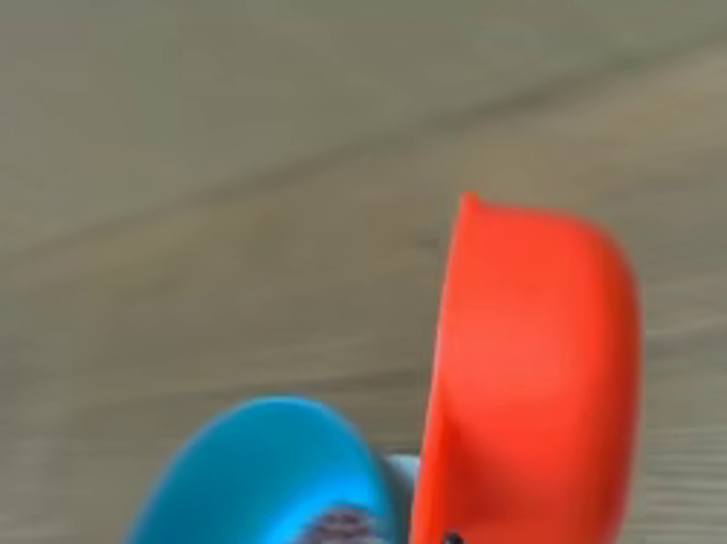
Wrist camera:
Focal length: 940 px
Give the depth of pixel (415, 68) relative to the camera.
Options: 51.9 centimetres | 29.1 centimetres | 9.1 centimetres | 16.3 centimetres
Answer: 51.9 centimetres
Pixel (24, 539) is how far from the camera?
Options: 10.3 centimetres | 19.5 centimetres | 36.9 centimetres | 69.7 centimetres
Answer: 69.7 centimetres
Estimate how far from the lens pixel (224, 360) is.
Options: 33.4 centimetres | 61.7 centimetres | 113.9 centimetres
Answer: 61.7 centimetres
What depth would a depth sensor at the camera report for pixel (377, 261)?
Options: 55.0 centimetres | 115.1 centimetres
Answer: 55.0 centimetres
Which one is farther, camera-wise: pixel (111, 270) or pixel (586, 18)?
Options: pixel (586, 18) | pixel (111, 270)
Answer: pixel (111, 270)
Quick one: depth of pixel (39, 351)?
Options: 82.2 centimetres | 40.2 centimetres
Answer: 82.2 centimetres
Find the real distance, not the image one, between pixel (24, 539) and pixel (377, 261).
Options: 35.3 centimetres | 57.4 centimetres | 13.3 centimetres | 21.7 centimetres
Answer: 35.3 centimetres
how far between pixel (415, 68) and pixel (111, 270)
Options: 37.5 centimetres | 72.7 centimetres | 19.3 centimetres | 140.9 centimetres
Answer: 37.5 centimetres
